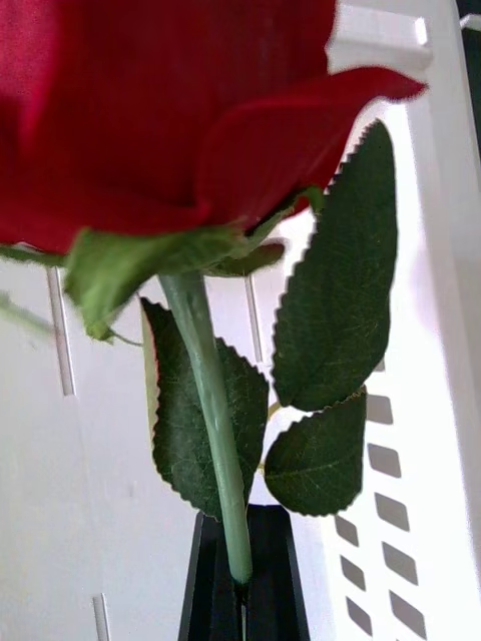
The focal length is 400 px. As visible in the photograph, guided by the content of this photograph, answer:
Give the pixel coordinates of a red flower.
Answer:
[171,110]

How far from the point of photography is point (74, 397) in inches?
7.92

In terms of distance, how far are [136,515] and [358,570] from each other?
12.6 centimetres

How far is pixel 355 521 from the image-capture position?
8.41 inches

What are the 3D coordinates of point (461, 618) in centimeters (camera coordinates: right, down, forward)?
(9.1, 12.0, 15.8)

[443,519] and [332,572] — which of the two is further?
[332,572]

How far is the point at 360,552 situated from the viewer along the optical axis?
0.212 meters

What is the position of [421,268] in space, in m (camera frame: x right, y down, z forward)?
(0.074, -0.021, 0.157)

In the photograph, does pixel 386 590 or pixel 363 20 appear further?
pixel 386 590

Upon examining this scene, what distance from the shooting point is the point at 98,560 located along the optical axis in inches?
7.85

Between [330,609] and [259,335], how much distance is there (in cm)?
17.2

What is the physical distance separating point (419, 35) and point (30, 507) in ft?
0.882

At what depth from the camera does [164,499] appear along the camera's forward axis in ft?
0.697

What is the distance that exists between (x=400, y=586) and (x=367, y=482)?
0.049m

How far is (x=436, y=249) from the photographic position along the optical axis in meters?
0.156

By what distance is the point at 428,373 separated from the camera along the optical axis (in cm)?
16.0

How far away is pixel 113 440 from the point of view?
20.6 cm
